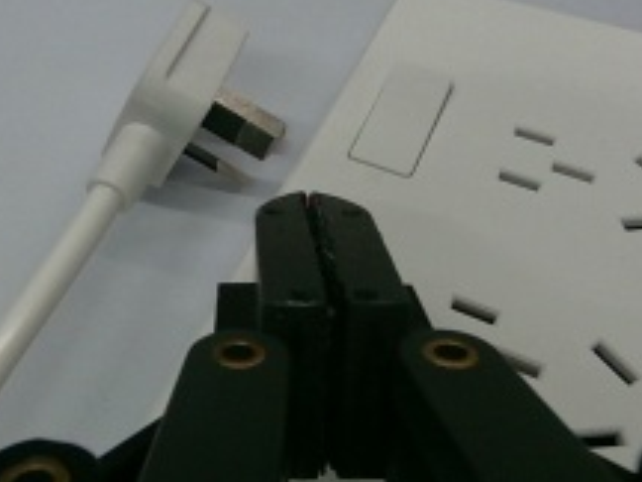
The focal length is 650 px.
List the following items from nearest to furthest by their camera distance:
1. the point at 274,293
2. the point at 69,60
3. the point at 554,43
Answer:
the point at 274,293 < the point at 554,43 < the point at 69,60

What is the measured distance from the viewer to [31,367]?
0.134 metres

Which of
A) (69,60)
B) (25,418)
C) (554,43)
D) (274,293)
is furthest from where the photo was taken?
(69,60)

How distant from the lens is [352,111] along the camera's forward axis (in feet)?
0.466

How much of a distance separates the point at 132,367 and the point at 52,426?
20mm

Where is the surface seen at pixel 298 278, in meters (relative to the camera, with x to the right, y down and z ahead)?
(-0.003, 0.005, 0.081)

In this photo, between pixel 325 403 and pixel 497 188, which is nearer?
pixel 325 403

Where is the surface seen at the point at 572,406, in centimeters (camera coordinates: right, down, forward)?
(4.0, 2.6, 10.9)

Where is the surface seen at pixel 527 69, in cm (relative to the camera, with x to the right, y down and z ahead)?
(4.6, -3.9, 15.0)

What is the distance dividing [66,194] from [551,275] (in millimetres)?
114

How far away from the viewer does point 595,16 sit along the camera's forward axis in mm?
199

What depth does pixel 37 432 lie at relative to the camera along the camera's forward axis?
0.417 ft

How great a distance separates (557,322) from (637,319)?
1.4 cm

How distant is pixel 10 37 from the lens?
0.626 ft

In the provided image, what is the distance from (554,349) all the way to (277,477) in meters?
0.073

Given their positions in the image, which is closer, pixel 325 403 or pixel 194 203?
pixel 325 403

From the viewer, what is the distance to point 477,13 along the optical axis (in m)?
0.161

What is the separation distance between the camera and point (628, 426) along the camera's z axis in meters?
0.108

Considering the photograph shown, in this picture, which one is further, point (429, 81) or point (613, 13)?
point (613, 13)

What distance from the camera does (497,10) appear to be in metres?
0.161

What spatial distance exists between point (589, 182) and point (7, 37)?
0.170 metres

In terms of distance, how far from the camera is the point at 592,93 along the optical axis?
0.146 metres
